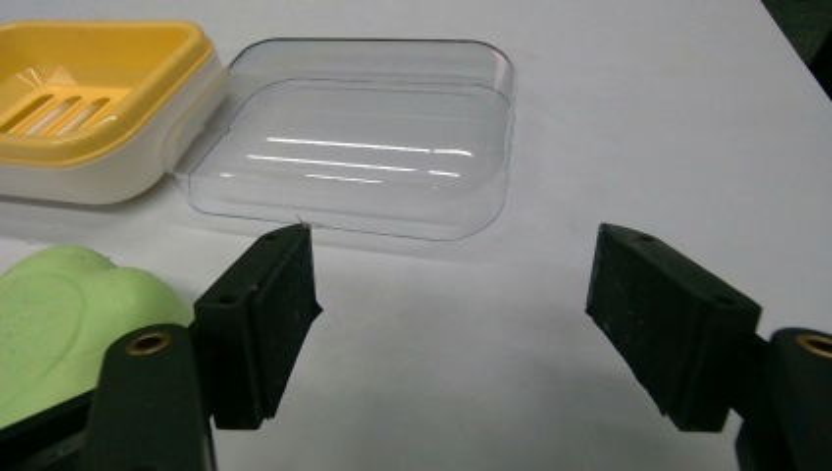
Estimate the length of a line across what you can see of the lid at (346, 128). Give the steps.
Actual size: about 13.4 cm
Endpoints: (215, 115), (509, 146)
Size in pixels = sqrt((509 - 215)^2 + (146 - 115)^2) = 296 px
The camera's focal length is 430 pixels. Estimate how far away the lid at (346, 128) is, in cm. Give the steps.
Depth = focal length * actual size / size in pixels = 430 * 13.4 / 296 = 19.5 cm
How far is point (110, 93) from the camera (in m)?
0.214
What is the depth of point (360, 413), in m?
0.114
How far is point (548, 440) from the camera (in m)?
0.106
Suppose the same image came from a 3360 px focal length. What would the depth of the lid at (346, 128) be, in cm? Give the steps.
Depth = focal length * actual size / size in pixels = 3360 * 13.4 / 296 = 152.1 cm
